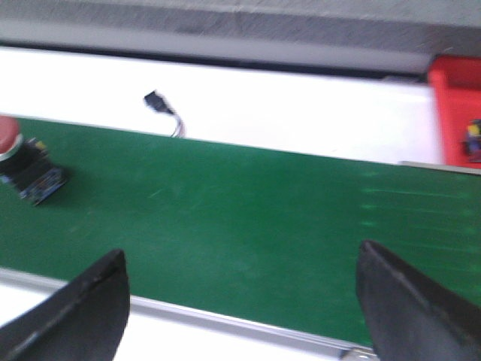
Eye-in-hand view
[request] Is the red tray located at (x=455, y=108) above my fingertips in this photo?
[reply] yes
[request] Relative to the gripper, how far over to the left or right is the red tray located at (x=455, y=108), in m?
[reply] 0.242 metres to the right
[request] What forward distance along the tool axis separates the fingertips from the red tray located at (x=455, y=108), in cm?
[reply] around 31.4 centimetres
